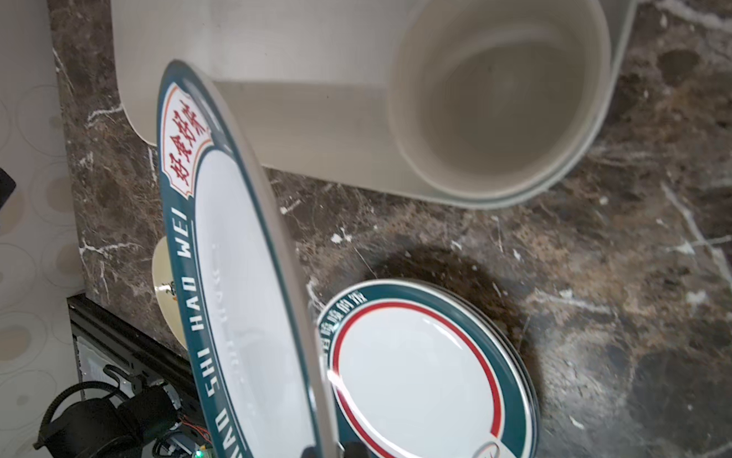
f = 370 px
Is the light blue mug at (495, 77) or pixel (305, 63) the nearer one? the light blue mug at (495, 77)
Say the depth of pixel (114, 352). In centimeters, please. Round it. It's roughly 57 cm from the lens.
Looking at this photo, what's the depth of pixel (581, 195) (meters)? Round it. Around 0.24 m.
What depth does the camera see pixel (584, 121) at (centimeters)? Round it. Looks like 14 cm.
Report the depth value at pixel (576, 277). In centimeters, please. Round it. 25 cm or so.
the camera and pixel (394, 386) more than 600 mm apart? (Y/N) N
